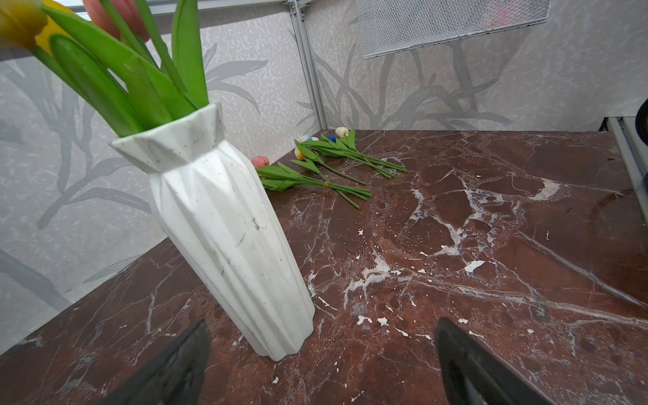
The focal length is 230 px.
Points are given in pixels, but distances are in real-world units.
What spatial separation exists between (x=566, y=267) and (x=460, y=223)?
11.7 centimetres

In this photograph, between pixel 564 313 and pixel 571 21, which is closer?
pixel 564 313

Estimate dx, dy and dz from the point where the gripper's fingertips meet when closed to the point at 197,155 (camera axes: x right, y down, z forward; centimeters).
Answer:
(-8.1, -7.9, 5.4)

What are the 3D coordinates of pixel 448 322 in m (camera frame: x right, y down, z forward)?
(0.049, 0.044, 0.088)

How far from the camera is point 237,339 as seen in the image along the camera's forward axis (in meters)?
0.284

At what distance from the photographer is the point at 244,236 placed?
0.175m

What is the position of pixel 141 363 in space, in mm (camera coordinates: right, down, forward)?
(-230, 193, 288)

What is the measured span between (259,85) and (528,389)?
0.758 metres

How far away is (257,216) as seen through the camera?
0.181 metres

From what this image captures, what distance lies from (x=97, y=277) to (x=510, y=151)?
2.861 ft

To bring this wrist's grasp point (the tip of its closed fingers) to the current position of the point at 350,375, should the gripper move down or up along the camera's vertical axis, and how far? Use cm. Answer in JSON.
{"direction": "down", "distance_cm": 11.1}

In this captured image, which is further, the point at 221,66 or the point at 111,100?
the point at 221,66

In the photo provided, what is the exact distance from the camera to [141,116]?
5.08 inches

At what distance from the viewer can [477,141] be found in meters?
0.516

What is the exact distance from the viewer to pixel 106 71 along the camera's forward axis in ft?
0.376

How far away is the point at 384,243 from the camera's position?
34.8 cm

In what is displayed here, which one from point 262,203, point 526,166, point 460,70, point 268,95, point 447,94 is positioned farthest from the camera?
point 268,95

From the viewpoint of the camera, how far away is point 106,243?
1.531 ft

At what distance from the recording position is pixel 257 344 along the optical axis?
0.790 feet

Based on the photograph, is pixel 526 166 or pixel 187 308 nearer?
pixel 187 308

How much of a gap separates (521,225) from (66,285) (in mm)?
781

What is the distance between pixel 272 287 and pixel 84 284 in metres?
0.500

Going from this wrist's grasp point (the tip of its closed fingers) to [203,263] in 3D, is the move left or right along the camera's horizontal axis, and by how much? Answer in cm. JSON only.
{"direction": "left", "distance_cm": 9.2}

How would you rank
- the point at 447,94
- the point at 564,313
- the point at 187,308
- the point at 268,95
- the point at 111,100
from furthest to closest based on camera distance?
the point at 268,95 > the point at 447,94 > the point at 187,308 > the point at 564,313 > the point at 111,100

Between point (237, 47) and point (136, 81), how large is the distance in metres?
0.607

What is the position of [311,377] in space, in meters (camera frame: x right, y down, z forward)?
(-0.011, 0.168, 0.233)

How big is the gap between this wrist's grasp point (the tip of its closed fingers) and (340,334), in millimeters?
189
